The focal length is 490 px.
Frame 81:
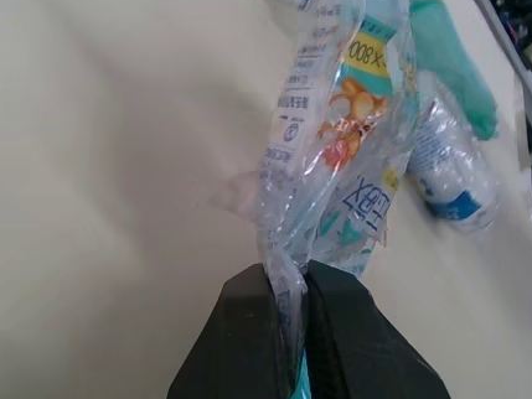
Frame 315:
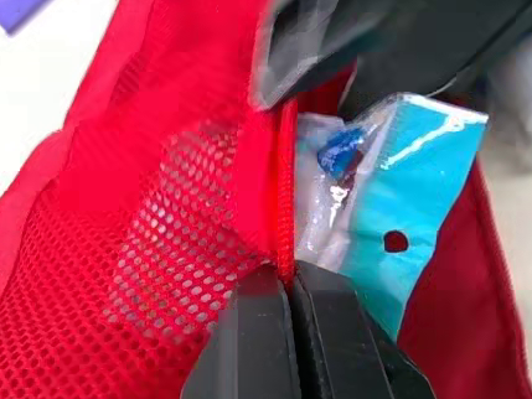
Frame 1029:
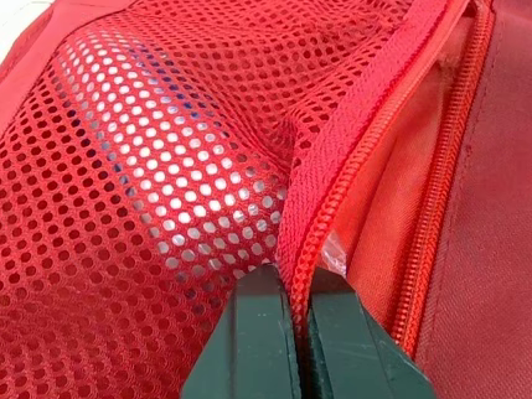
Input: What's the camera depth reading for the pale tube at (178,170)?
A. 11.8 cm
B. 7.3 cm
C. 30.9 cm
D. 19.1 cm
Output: A.
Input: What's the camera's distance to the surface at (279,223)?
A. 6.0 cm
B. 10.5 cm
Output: B.
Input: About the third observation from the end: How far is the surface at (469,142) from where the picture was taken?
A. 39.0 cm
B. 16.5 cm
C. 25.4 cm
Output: C.
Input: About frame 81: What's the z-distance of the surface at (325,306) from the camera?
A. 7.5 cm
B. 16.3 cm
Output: A.
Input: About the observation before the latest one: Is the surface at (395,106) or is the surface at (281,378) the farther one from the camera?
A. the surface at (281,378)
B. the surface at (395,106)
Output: B.
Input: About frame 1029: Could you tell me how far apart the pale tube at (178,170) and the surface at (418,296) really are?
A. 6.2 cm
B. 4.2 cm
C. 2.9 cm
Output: A.
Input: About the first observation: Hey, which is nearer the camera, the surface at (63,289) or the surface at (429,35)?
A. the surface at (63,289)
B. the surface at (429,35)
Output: A.
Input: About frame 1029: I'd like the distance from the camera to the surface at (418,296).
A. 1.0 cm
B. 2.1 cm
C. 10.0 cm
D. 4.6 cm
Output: C.
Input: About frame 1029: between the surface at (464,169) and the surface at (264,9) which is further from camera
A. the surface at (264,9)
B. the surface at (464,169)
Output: A.
